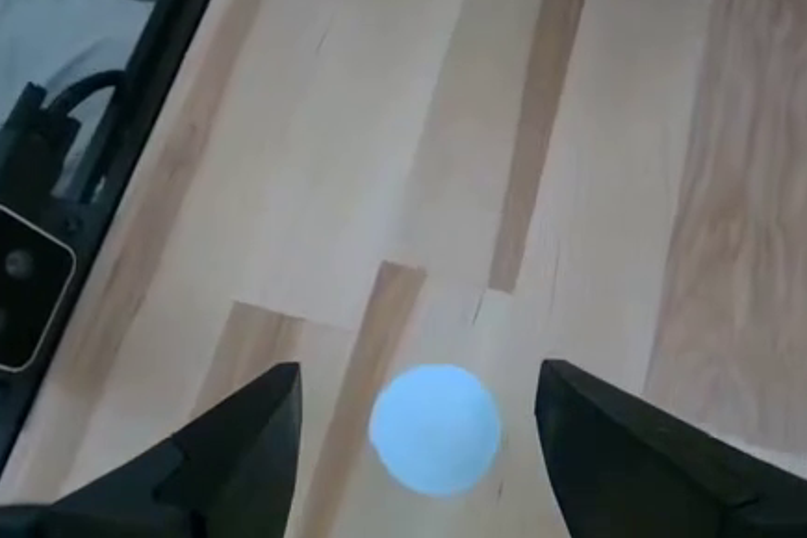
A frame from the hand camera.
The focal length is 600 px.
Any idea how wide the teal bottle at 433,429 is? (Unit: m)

0.026 meters

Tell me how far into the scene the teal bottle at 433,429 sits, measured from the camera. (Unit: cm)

12.1 centimeters

